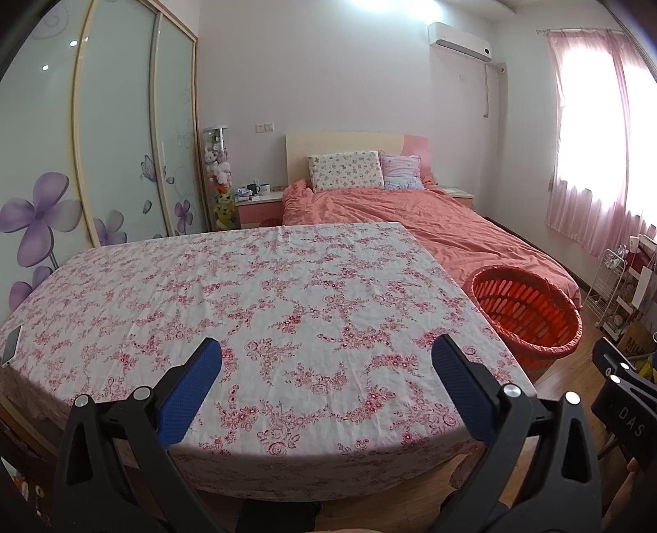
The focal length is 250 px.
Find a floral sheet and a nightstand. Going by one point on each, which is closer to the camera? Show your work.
Floral sheet: at (327, 400), depth: about 23.7 cm
Nightstand: at (261, 208), depth: about 211.5 cm
Comparison: 23.7 < 211.5
Closer to the camera: floral sheet
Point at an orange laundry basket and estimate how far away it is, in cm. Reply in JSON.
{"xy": [537, 321], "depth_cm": 43.9}
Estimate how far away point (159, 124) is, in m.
1.272
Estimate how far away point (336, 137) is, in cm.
220.7
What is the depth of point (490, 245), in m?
1.167
